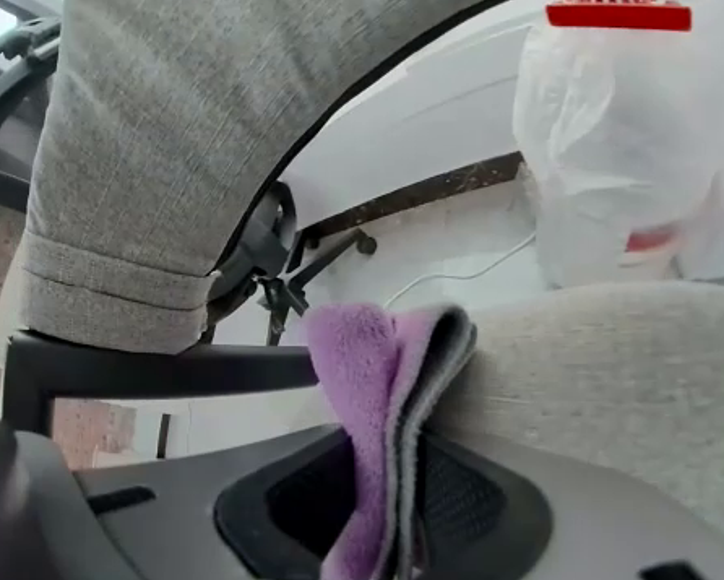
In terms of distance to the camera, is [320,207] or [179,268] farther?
[320,207]

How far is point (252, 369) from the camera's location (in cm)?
17.5

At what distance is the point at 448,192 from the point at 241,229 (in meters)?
0.719

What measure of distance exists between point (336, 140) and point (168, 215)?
0.675m

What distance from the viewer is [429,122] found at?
0.530 meters

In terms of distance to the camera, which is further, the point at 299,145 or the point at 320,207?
the point at 320,207

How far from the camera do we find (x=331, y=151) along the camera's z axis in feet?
2.271

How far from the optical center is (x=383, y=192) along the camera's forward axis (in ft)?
2.541

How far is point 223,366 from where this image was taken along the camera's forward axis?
0.526 ft

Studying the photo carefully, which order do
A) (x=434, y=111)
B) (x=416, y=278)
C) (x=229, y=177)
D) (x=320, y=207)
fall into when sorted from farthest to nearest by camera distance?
(x=320, y=207)
(x=416, y=278)
(x=434, y=111)
(x=229, y=177)

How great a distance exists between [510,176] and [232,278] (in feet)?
2.488

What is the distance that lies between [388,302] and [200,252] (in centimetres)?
63.3

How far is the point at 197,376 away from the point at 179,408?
229.6 centimetres

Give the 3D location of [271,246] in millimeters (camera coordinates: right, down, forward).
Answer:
(-201, -99, 535)

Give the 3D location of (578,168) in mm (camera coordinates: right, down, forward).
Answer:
(203, -122, 170)

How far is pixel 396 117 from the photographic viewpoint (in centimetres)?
54.4

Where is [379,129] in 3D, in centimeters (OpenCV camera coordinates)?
(3.8, -42.5, 58.6)

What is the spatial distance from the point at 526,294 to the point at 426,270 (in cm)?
28.8

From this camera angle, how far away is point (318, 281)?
1.005 metres

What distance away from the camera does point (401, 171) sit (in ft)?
2.244

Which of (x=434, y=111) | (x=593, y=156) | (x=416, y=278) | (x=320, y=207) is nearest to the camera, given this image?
(x=593, y=156)

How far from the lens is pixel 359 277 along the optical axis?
86.2cm
